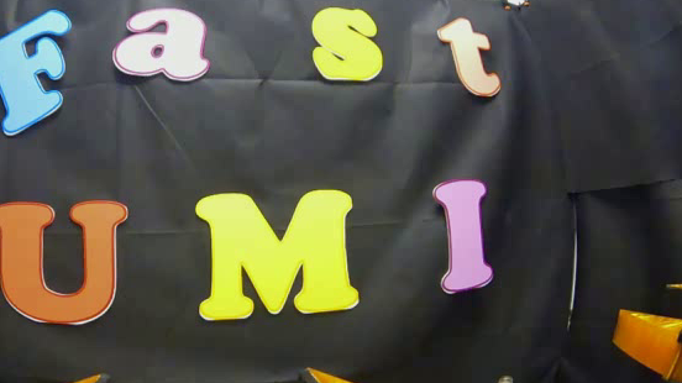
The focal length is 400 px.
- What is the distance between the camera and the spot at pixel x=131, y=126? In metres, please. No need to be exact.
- Approximately 0.70 metres.
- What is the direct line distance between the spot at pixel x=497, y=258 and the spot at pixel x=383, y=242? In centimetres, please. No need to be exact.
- That's roughly 33 centimetres.
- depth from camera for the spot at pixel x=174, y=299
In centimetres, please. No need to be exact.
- Estimated at 68 centimetres.
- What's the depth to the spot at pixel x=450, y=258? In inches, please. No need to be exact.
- Estimated at 34 inches.
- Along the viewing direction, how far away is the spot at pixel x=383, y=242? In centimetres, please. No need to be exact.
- 84 centimetres, roughly.
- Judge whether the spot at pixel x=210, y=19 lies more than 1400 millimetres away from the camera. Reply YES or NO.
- NO.
